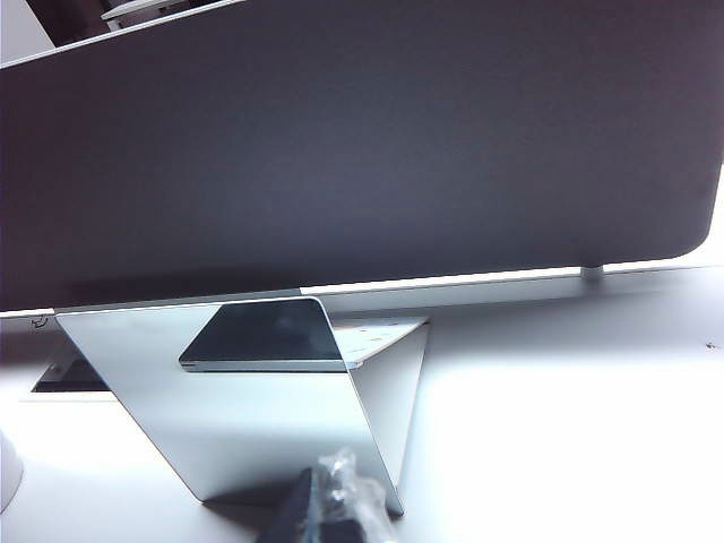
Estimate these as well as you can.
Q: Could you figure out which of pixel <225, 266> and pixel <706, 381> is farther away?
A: Pixel <225, 266>.
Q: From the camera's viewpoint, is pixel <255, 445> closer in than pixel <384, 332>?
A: Yes.
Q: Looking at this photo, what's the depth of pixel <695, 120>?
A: ~42.8 cm.
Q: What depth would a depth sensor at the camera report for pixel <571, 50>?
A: ~40.2 cm.
